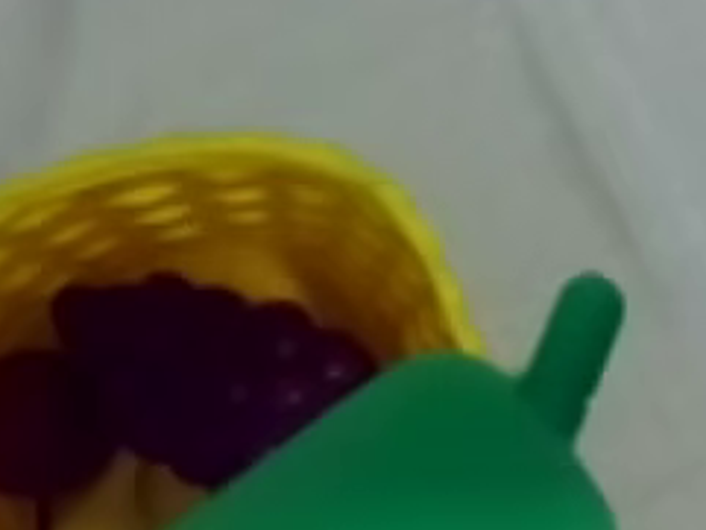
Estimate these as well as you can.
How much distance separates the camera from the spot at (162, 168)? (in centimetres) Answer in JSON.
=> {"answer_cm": 29}
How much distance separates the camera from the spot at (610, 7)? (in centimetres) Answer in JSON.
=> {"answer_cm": 38}
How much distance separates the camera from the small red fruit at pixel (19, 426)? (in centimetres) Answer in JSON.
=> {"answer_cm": 34}
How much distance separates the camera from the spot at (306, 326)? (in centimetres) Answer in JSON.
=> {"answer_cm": 34}
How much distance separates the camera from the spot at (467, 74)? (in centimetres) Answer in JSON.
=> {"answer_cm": 37}
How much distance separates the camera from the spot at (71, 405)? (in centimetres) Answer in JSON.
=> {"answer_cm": 35}
